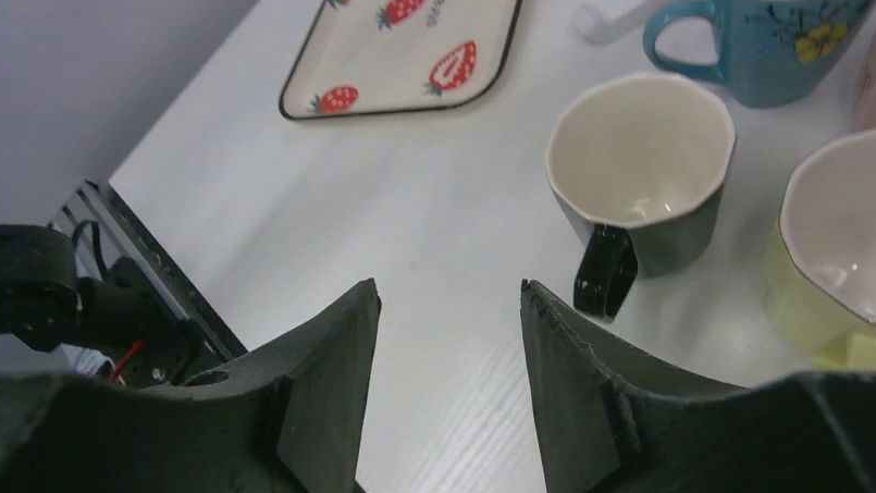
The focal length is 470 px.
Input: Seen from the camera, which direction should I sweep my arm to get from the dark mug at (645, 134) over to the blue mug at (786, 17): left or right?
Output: Right.
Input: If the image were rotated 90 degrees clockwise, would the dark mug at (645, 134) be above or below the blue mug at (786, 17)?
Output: Above.
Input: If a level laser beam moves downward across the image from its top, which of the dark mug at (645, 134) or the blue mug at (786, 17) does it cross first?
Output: The blue mug.
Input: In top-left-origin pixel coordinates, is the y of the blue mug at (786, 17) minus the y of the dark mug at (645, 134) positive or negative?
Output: Negative.
